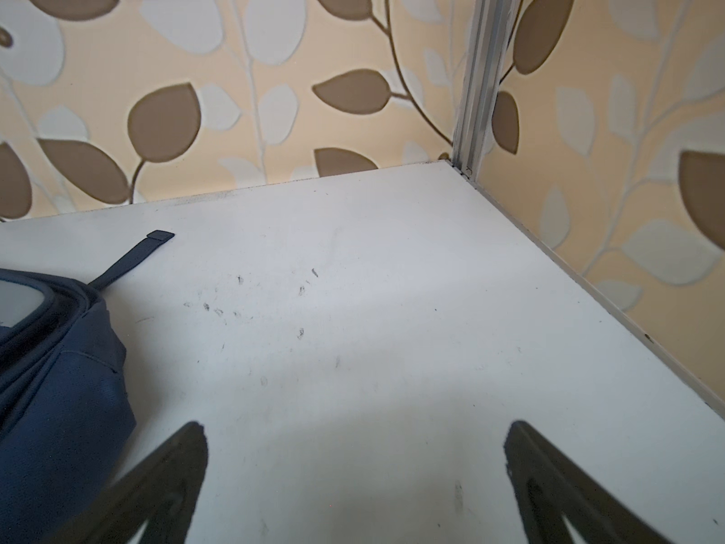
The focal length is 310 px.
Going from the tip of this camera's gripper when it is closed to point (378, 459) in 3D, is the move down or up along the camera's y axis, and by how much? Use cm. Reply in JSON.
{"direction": "down", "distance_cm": 5.2}

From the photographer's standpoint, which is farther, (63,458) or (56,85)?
(56,85)

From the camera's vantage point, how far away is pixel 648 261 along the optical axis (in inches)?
10.11

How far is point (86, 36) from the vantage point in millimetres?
319

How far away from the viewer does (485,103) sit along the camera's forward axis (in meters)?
0.43

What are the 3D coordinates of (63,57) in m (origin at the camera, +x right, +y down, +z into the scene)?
(-0.334, -0.224, 0.323)

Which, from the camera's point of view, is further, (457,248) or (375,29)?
(375,29)

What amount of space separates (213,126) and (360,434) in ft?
1.33

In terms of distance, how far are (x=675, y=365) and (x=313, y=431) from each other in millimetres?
268

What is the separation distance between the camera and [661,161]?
241 mm

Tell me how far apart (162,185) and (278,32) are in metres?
0.25

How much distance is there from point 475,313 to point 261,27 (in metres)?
0.40

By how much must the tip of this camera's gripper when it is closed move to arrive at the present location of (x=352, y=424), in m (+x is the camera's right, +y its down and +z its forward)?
(-0.002, 0.040, 0.096)

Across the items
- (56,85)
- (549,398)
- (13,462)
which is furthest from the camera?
(56,85)

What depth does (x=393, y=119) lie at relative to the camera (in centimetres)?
46.7

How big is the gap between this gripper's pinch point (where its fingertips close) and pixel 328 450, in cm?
10.0

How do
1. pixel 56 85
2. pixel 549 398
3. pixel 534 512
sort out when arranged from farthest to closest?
pixel 56 85
pixel 549 398
pixel 534 512

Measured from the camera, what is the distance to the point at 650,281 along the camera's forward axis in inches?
10.10

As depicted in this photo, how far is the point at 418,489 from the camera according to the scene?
0.17 meters

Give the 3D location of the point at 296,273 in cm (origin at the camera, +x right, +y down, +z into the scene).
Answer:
(-6.4, 0.1, 29.2)

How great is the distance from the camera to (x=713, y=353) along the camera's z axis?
0.22m

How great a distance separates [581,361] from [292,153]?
0.42m

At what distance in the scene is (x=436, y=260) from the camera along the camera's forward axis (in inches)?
12.13

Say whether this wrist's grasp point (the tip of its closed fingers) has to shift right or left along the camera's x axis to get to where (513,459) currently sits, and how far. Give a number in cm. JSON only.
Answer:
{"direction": "right", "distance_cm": 4.7}

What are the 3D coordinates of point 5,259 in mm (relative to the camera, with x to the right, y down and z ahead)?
(-385, -13, 314)

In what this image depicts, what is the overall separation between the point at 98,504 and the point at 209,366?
16.2 cm

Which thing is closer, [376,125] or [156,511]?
[156,511]
